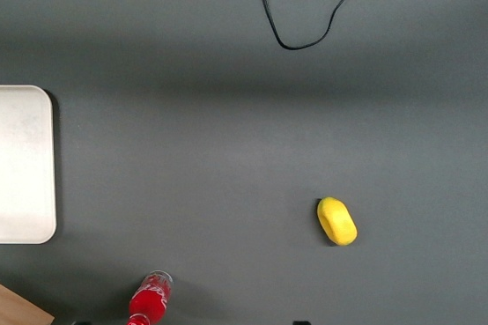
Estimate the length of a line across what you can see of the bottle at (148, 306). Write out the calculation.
Actual span ≈ 5.2 cm
Endpoints: (133, 296), (163, 316)
Apparent span = sqrt((163 - 133)^2 + (316 - 296)^2) = 36 px
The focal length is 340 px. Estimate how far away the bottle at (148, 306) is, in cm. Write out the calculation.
Distance from the camera = focal length * actual span / apparent span = 340 * 5.2 / 36 = 49.1 cm
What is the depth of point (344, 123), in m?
0.585
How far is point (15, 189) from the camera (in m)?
0.589
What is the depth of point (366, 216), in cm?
60.0
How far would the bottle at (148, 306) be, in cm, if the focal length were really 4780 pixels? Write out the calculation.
Distance from the camera = focal length * actual span / apparent span = 4780 * 5.2 / 36 = 690.4 cm
